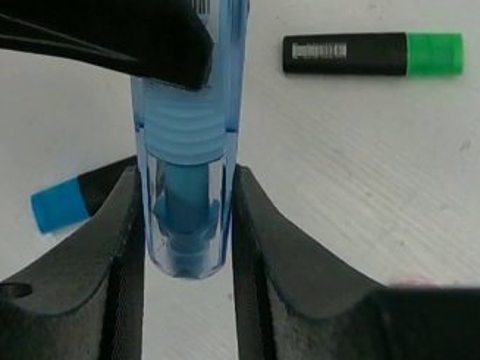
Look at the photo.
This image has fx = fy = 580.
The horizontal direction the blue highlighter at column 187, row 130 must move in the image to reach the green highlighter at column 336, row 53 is right.
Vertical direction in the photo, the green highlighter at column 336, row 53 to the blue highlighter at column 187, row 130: down.
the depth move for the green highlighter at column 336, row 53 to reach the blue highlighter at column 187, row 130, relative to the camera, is closer
